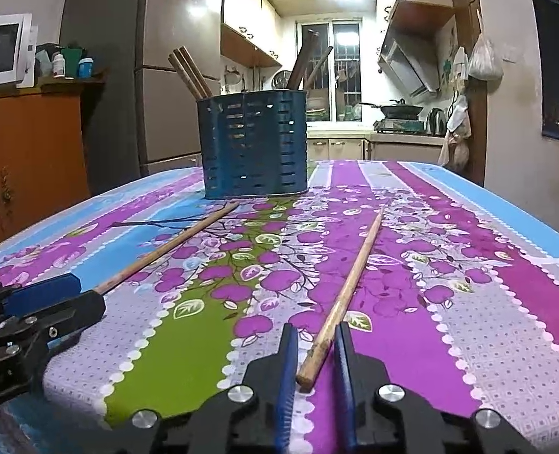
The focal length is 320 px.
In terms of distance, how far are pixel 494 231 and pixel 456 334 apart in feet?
0.584

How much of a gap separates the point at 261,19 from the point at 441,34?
167.5 centimetres

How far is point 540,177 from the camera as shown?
1.236 m

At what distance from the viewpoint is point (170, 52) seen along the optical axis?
1.023m

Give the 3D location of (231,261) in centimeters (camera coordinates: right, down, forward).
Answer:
(-3.4, 2.4, 22.0)

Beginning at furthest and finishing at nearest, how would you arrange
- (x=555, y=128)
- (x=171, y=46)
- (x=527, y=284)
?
(x=555, y=128) > (x=171, y=46) > (x=527, y=284)

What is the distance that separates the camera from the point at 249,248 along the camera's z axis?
0.793 feet

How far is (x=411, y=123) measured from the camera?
6.826 feet

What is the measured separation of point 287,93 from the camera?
368 mm

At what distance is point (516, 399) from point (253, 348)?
0.363ft

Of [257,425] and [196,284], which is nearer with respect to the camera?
[257,425]

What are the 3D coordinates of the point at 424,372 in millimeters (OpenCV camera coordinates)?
(56, 56, 103)

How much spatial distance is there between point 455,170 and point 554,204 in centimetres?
65.5

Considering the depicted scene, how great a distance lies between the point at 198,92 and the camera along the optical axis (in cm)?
38.8

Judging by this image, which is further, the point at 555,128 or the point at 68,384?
the point at 555,128

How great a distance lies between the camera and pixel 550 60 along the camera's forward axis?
106.1 centimetres

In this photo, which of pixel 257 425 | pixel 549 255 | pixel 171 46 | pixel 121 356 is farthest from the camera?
pixel 171 46

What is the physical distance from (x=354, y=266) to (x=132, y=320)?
5.38 inches

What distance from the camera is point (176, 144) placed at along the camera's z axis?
114.1 centimetres

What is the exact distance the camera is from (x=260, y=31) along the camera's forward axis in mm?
2533

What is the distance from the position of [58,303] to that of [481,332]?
21.5 centimetres

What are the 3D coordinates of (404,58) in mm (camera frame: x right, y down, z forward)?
(970, -1417, 2165)

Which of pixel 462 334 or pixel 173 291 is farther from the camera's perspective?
pixel 173 291
